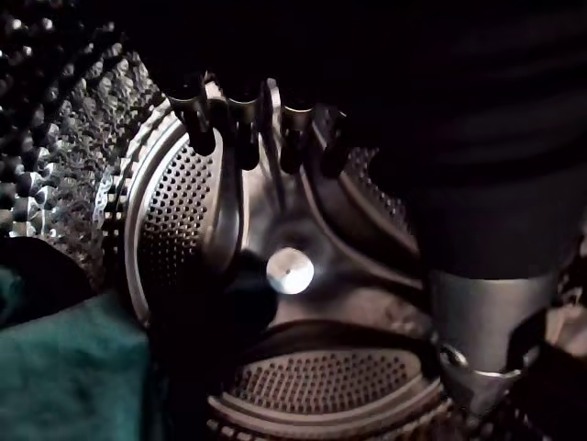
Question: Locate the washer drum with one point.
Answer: (174, 217)

